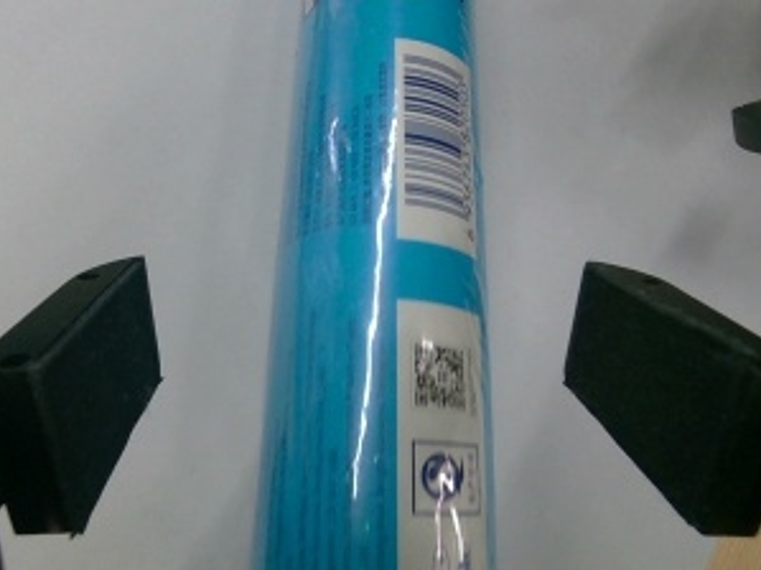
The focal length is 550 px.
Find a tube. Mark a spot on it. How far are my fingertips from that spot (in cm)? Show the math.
Where the fingertips would meet: at (350, 281), depth: about 10.8 cm
Tube: at (347, 192), depth: about 14.1 cm
Ahead = object depth - fingertip depth = 14.1 - 10.8 = 3.3 cm
Right of the fingertips: about 0.1 cm
Down from the fingertips: about -2.4 cm
Straight-line distance = sqrt(ahead^2 + right^2 + down^2) = sqrt(3.3^2 + 0.1^2 + (-2.4)^2) = 4.1 cm
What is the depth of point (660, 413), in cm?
8.2
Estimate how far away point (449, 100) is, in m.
0.150
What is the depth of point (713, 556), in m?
0.165
